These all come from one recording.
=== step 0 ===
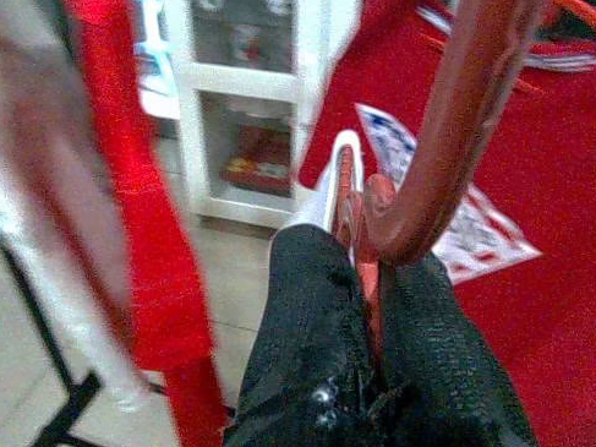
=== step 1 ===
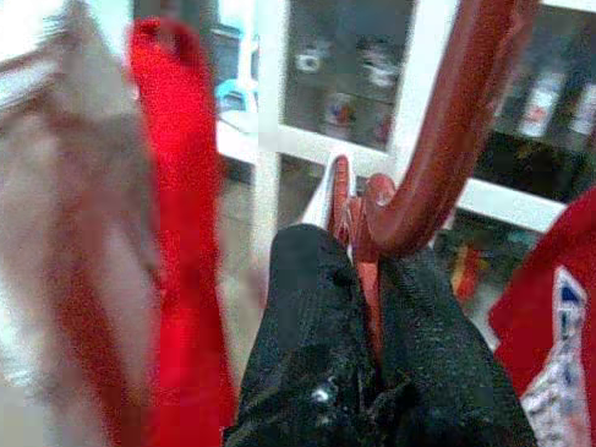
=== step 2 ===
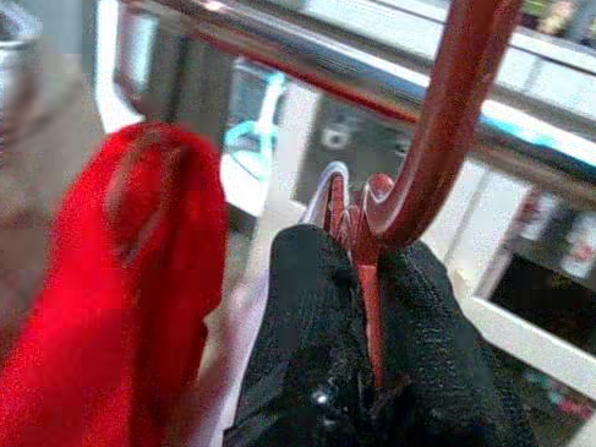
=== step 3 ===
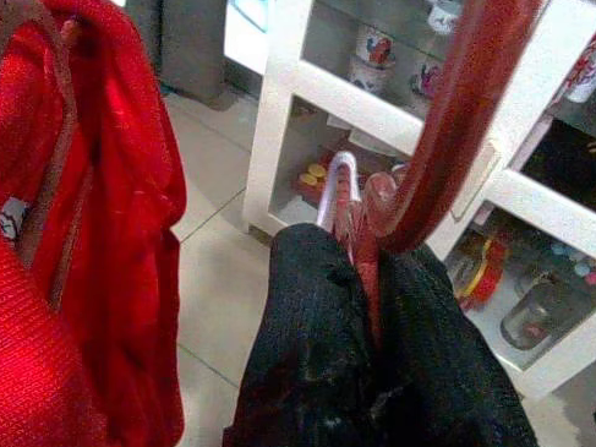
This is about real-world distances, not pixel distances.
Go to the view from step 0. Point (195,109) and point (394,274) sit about 1.214 m from each other.
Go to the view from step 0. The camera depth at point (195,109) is 1.219 m.
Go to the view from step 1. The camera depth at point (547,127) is 0.841 m.
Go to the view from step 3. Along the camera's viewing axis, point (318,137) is 1.070 m out.
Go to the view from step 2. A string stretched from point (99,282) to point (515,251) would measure 0.815 m.
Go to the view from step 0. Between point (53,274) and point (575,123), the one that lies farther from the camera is point (53,274).
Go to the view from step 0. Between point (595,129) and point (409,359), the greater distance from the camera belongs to point (595,129).
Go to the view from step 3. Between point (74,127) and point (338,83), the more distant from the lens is point (338,83).
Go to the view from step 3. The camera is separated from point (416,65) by 0.759 m.
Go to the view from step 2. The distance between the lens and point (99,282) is 0.183 m.
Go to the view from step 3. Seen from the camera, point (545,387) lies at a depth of 0.863 m.
